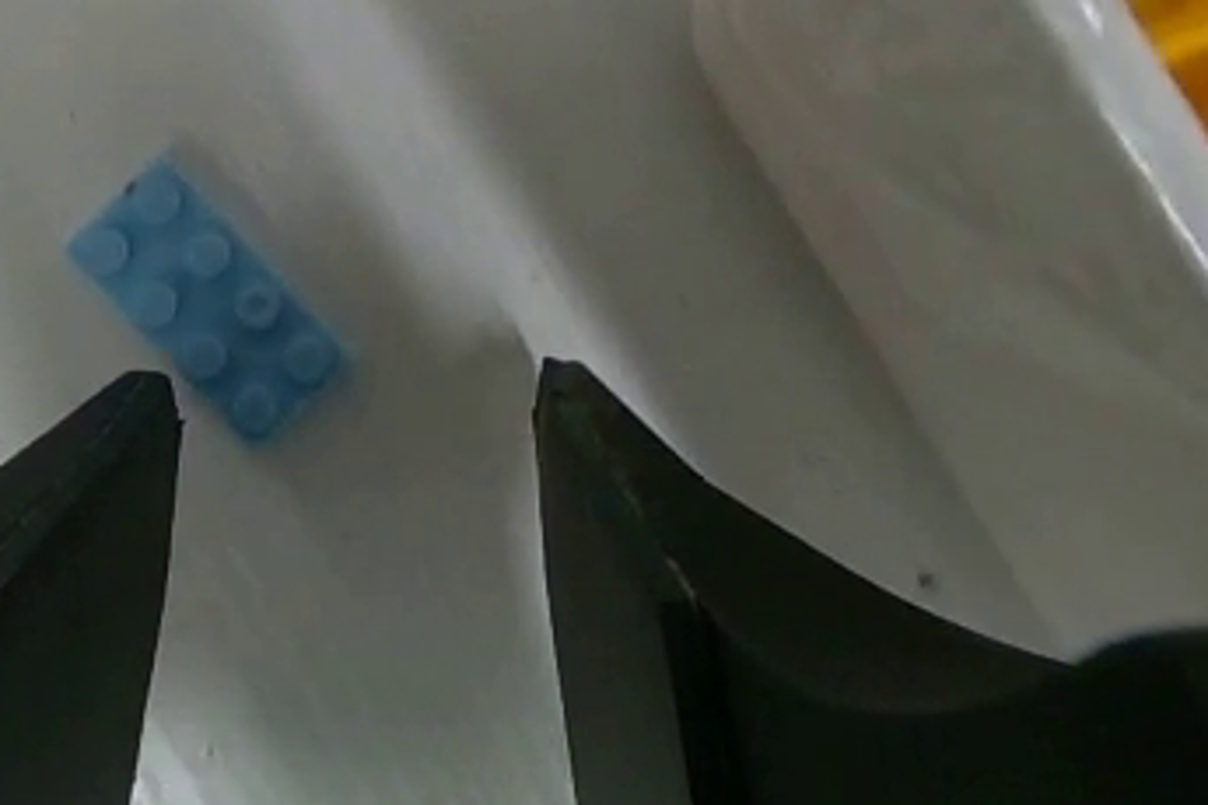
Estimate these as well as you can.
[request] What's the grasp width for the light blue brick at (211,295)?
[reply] 0.6 inches.
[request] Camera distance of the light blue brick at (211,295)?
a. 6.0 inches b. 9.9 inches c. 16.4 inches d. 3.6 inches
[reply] a.
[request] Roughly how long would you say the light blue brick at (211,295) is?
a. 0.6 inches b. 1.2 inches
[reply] b.
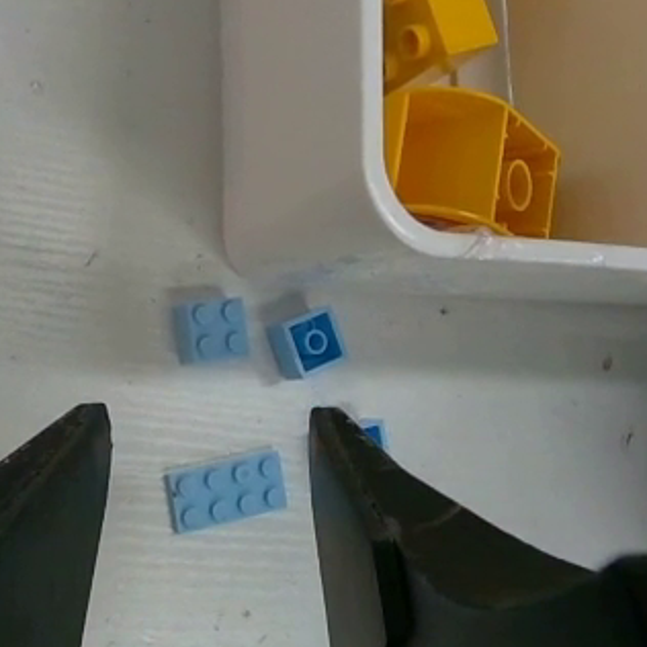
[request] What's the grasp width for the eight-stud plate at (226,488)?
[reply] 0.6 inches.
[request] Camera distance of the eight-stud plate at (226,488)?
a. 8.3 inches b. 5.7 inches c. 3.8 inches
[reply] a.
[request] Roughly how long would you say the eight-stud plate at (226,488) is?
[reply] 1.3 inches.
